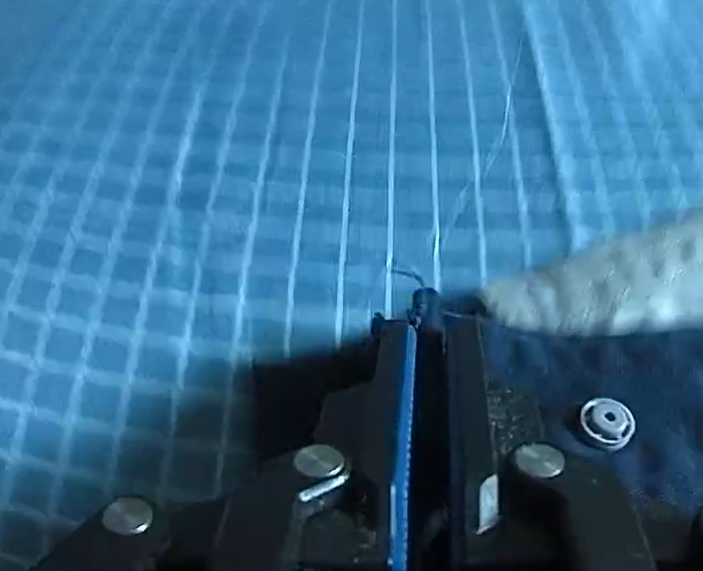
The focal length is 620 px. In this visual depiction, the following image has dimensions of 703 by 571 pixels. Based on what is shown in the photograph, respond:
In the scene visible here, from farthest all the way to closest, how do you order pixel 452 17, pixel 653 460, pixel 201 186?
1. pixel 452 17
2. pixel 201 186
3. pixel 653 460

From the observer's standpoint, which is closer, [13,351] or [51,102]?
[13,351]

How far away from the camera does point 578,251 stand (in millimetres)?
166

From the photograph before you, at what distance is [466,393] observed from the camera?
0.100 meters

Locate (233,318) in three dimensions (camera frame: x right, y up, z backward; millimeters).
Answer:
(-31, -9, -160)

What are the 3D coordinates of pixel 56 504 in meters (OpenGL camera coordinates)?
(-0.072, -0.055, -0.133)

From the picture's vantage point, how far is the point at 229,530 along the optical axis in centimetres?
7.1

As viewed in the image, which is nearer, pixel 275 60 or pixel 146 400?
pixel 146 400

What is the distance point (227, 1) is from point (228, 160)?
10.0 centimetres

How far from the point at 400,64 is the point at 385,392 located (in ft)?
0.489

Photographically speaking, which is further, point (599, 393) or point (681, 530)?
point (599, 393)

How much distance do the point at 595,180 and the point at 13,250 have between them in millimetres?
183

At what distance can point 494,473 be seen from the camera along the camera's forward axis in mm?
82

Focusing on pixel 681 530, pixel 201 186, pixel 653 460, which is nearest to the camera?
pixel 681 530

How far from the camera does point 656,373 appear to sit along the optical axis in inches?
5.66

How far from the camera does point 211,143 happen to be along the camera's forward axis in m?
0.195

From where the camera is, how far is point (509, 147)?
0.188m

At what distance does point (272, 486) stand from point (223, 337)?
0.083 metres

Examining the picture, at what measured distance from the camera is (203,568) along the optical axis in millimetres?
72

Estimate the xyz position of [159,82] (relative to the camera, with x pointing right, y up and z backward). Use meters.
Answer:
(-0.073, 0.073, -0.216)

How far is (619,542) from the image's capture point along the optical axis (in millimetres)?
64

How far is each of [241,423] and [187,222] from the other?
64 millimetres

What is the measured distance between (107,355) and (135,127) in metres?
0.087
